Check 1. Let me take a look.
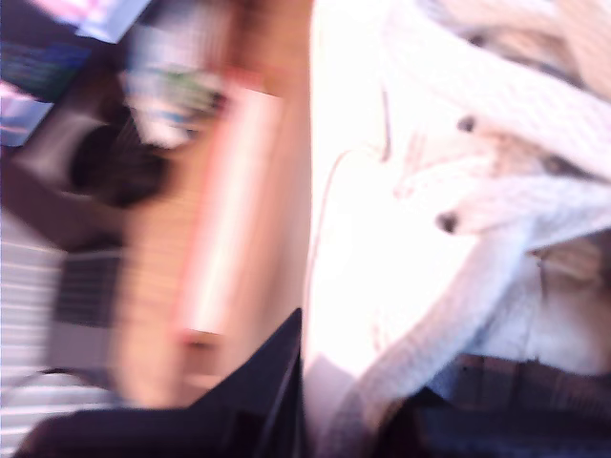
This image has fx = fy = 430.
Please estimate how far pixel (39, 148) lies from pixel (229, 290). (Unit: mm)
540
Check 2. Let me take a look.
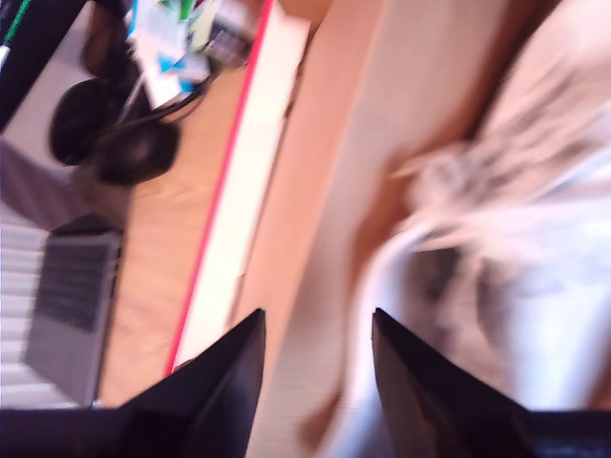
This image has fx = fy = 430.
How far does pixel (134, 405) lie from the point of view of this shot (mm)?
79
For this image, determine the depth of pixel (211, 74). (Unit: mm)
492
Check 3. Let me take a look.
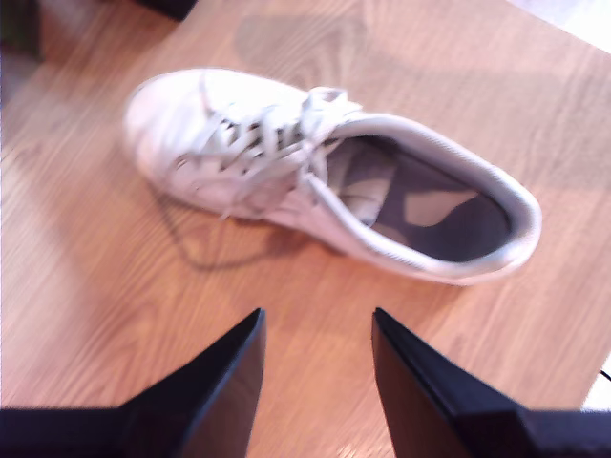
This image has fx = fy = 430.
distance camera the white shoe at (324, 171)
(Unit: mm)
232
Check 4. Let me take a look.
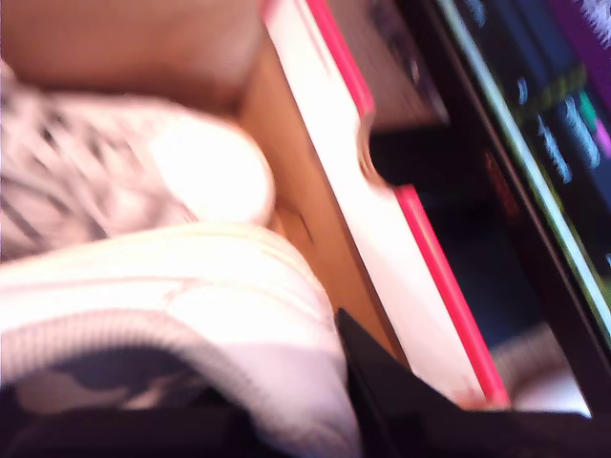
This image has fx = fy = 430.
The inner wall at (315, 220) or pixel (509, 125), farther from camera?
inner wall at (315, 220)
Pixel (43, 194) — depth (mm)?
151
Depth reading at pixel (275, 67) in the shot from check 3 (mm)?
336
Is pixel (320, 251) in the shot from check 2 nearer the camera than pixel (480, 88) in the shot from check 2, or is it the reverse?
pixel (320, 251) in the shot from check 2
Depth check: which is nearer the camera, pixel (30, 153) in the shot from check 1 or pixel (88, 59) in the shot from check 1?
pixel (88, 59) in the shot from check 1
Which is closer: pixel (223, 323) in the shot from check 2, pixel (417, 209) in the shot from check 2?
pixel (417, 209) in the shot from check 2
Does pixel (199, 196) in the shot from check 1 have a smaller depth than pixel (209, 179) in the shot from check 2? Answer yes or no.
no
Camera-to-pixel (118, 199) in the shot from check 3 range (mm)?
330
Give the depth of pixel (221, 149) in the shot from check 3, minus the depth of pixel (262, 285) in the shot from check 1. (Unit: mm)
-229
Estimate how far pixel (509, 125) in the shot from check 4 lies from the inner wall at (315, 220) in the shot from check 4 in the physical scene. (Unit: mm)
104
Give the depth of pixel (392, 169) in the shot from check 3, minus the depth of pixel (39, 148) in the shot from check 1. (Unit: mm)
-524
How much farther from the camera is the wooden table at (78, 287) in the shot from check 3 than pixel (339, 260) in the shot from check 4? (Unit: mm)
100
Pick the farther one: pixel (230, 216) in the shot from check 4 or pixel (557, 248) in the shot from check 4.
pixel (230, 216) in the shot from check 4
